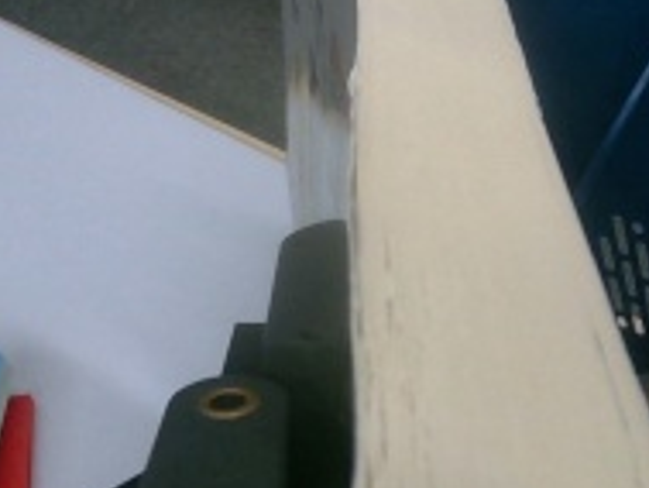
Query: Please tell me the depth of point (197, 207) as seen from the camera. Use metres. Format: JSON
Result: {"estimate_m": 0.513}
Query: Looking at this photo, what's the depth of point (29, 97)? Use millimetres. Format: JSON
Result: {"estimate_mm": 556}
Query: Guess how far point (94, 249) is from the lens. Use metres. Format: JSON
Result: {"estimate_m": 0.493}
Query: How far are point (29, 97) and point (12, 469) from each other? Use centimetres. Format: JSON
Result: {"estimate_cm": 27.8}
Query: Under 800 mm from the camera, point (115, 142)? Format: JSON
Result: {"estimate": true}
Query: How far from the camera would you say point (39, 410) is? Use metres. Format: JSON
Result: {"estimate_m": 0.437}
